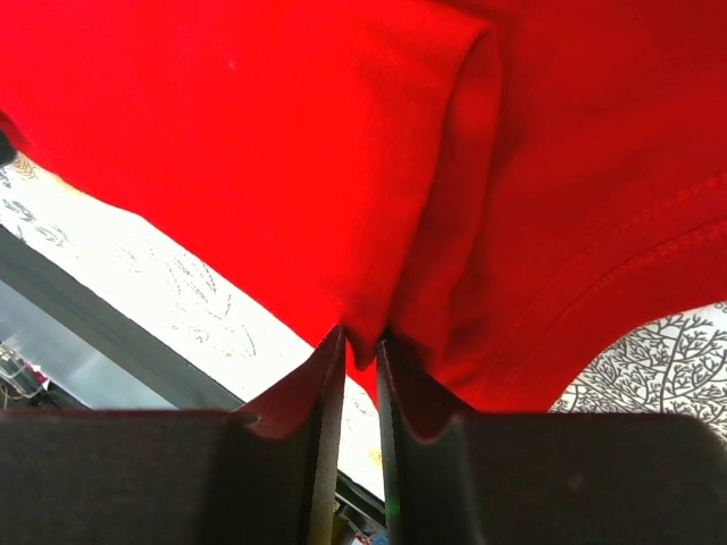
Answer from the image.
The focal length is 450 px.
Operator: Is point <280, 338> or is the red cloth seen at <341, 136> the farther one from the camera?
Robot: point <280, 338>
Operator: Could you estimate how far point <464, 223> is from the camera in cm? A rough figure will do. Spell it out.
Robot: ten centimetres
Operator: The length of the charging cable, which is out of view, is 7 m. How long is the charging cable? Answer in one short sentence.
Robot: The charging cable is 7 m long.
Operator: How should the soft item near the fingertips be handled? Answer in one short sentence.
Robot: Pinch a raised fold gently and lift it slowly so that it doesn't slip or snag.
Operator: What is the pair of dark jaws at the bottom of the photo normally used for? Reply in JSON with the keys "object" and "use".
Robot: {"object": "gripper", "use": "grasping and holding things"}
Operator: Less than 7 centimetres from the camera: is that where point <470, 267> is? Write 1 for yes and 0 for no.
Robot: 0
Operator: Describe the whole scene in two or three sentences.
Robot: A dark two-fingered gripper is reaching down to a large piece of bright red fabric, with a fold of it at the fingertips. The fabric lies on a white surface with a dark leafy pattern. Along the lower left there is a dark grey edge, with some cluttered items beyond it.
